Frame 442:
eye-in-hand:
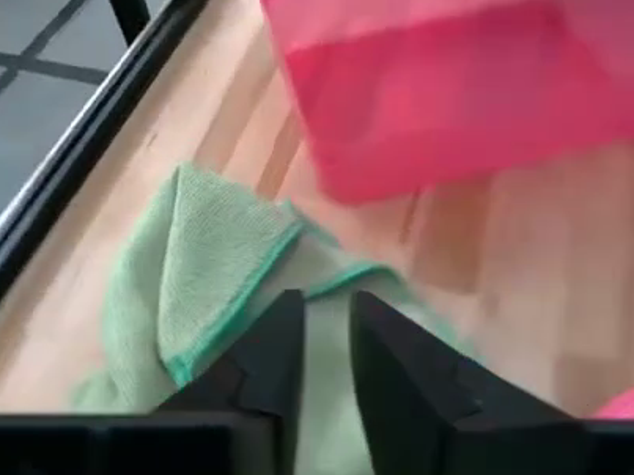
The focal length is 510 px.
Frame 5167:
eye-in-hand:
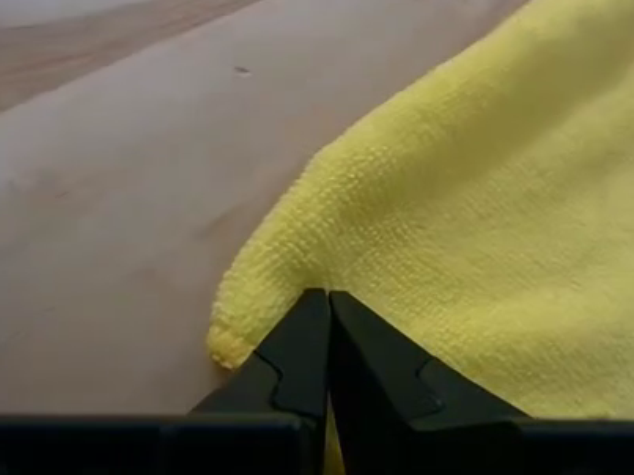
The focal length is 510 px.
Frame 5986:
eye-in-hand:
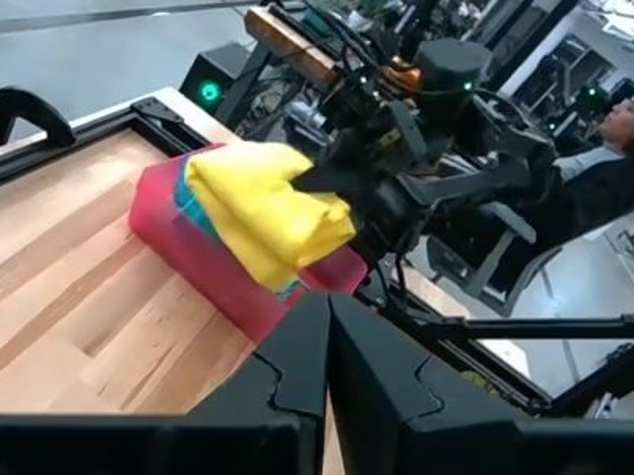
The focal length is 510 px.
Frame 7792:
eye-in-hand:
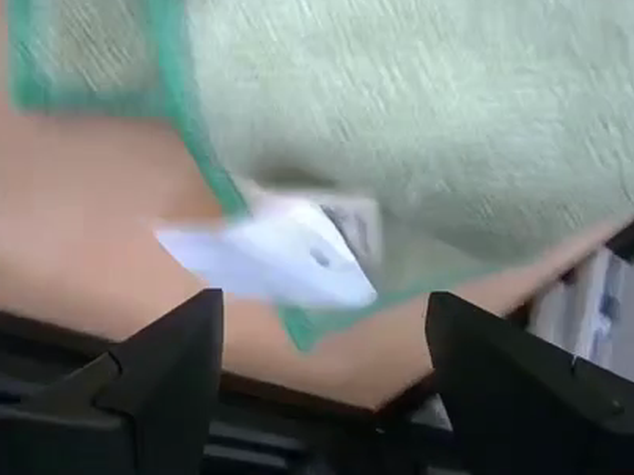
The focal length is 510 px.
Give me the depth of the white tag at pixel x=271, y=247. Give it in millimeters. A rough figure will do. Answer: 125 millimetres
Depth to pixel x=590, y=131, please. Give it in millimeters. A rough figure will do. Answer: 97 millimetres
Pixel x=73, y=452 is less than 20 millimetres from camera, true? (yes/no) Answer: No
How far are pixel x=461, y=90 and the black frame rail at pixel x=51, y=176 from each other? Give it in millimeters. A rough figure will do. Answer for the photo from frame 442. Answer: 308 millimetres
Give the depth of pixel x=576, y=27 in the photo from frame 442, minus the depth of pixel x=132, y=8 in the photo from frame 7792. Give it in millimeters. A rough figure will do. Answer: 324 millimetres
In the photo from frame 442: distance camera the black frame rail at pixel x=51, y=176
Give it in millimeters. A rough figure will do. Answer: 353 millimetres
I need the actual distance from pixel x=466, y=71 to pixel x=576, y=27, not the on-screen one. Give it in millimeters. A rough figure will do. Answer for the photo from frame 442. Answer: 101 millimetres
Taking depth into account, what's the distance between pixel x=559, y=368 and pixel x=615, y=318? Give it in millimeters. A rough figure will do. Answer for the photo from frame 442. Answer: 45 millimetres
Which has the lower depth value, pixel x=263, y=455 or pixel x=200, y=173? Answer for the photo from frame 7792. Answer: Pixel x=200, y=173
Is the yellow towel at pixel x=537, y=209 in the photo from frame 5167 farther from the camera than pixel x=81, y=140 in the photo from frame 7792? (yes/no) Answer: Yes
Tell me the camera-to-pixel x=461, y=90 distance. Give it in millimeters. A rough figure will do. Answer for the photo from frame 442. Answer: 386 millimetres
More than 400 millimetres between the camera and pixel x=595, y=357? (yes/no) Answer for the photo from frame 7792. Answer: No
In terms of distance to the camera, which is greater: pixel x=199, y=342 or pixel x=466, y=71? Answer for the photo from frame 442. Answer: Pixel x=466, y=71
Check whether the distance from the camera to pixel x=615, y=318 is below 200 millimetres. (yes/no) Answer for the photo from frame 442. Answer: No
